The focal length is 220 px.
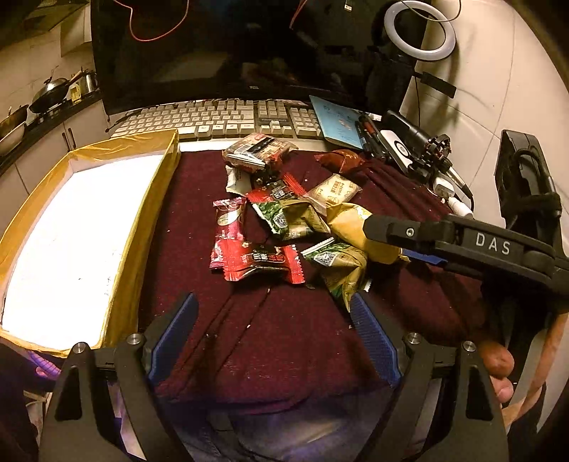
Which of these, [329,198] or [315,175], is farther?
[315,175]

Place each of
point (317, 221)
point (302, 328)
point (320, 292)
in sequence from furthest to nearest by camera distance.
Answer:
point (317, 221), point (320, 292), point (302, 328)

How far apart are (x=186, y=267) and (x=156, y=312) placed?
0.153 feet

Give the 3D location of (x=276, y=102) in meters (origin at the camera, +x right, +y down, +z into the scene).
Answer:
(0.004, -0.273, 0.400)

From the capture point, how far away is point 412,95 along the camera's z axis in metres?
0.374

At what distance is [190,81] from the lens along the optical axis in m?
0.347

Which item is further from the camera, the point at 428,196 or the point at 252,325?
the point at 428,196

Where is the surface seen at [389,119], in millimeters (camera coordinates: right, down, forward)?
(228, -226, 352)

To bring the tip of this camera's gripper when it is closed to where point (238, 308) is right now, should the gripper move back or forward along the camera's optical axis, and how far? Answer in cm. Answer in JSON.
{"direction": "forward", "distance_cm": 2.2}

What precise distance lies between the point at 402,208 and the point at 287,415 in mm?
266

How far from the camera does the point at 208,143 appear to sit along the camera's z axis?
12.78 inches

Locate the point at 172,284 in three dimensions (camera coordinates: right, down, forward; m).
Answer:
(-0.082, 0.041, 0.159)

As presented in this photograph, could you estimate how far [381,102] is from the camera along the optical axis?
41.0cm

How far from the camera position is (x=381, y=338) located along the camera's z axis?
0.236ft

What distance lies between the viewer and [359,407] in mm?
104

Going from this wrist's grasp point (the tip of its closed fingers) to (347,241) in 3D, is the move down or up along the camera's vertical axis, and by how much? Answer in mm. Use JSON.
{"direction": "up", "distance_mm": 28}

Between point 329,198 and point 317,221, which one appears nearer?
point 317,221

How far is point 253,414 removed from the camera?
0.104 meters

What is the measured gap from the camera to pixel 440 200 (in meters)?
0.288

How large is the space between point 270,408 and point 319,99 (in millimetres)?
504

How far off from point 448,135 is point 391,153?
155mm

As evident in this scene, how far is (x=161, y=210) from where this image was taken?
0.215m

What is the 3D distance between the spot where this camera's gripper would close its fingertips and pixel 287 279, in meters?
0.040

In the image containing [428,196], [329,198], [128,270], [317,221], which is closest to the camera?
[128,270]

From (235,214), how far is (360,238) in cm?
11.6

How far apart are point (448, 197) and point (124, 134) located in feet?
1.901

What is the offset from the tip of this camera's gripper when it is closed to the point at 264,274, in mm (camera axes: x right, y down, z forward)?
(-8, -2, 43)
